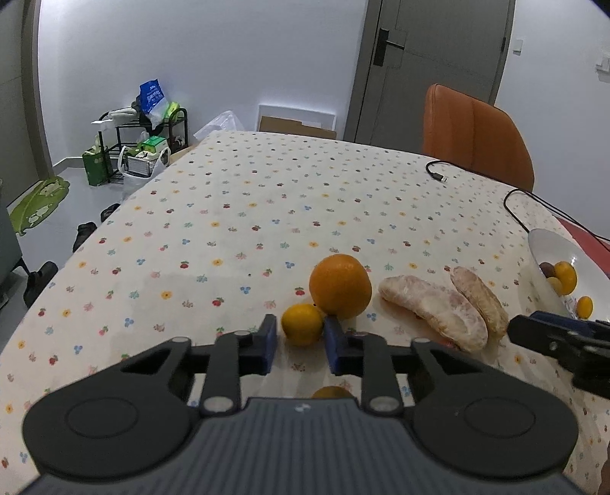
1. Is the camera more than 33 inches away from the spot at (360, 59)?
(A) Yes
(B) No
A
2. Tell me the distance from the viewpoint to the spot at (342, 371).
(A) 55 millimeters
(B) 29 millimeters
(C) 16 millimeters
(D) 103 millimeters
D
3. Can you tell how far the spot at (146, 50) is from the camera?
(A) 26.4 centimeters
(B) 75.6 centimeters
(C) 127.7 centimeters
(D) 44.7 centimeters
C
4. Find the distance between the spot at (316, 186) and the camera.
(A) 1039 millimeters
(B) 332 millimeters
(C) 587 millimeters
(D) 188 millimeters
B
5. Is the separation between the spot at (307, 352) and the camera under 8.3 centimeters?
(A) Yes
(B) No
B
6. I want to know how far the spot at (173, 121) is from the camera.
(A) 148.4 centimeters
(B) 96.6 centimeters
A
